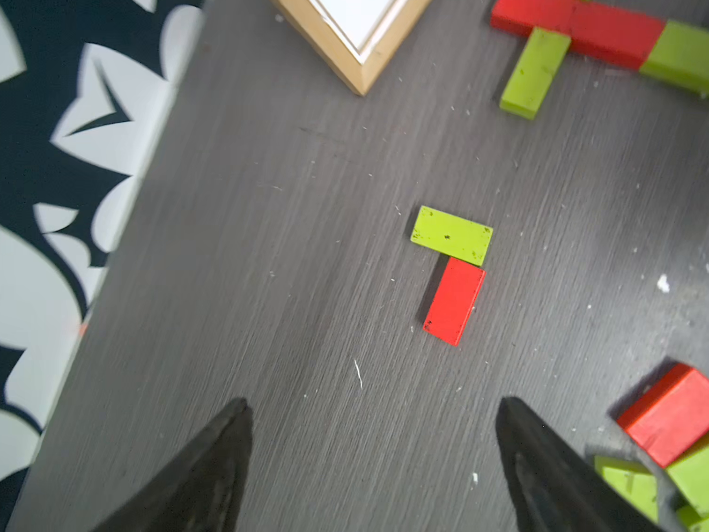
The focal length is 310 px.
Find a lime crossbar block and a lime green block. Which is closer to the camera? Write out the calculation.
Lime crossbar block: at (450, 234), depth ≈ 25.2 cm
Lime green block: at (696, 58), depth ≈ 21.8 cm
Compare the depths: 21.8 < 25.2
Closer: lime green block
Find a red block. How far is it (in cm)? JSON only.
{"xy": [684, 404], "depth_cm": 19.7}
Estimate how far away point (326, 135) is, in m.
0.312
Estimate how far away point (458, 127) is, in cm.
27.4
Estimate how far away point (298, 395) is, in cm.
29.1
